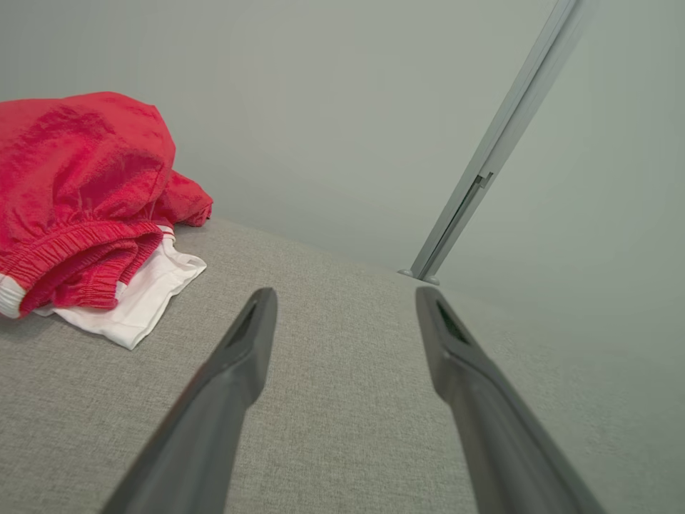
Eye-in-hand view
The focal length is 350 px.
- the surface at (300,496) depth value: 19.0 cm.
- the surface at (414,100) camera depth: 63.6 cm.
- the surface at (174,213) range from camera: 35.6 cm.
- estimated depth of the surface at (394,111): 64.3 cm.
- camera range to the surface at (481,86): 62.6 cm.
